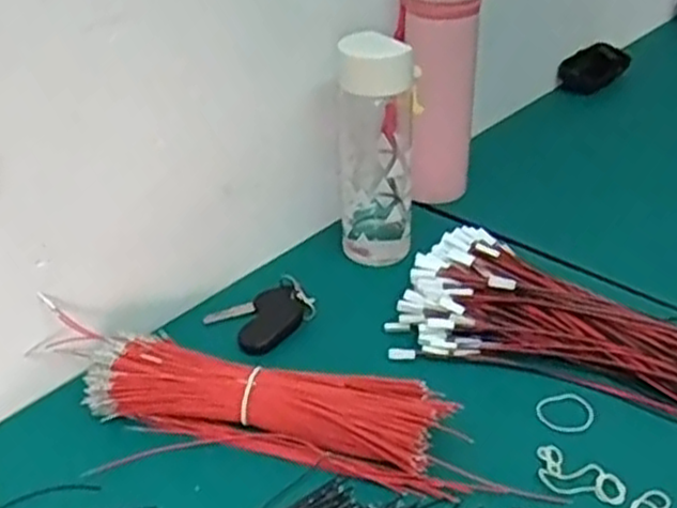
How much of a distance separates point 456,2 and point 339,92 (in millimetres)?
131

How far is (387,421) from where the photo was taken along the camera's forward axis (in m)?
0.49

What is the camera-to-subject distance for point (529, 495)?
0.47 metres

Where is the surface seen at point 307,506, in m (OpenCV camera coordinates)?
(-0.018, 0.149, 0.466)

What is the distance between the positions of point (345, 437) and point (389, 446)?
2.9 centimetres

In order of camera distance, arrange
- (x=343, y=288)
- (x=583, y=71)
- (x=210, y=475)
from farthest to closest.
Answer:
(x=583, y=71)
(x=343, y=288)
(x=210, y=475)

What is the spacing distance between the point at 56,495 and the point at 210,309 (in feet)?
0.64

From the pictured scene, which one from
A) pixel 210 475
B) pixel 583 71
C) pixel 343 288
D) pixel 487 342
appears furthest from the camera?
pixel 583 71

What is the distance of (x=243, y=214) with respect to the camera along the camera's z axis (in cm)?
62.8

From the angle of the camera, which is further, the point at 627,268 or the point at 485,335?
the point at 627,268

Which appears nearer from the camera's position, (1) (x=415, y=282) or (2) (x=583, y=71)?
(1) (x=415, y=282)

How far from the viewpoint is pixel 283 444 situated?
1.656ft

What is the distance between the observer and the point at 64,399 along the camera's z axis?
547mm

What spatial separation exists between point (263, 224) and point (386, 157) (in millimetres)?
133

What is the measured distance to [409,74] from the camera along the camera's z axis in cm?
60.6

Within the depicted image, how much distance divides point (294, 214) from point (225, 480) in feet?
0.82

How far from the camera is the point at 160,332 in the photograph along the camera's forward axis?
0.61m

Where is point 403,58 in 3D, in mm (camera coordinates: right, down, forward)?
(50, -149, 599)

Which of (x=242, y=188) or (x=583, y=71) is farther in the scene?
(x=583, y=71)

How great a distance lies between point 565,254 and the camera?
1.02 meters

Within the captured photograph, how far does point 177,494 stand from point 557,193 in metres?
0.63

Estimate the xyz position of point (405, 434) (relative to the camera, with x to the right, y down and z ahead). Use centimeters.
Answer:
(4.2, 11.2, 48.7)

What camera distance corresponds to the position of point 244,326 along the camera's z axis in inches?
23.88
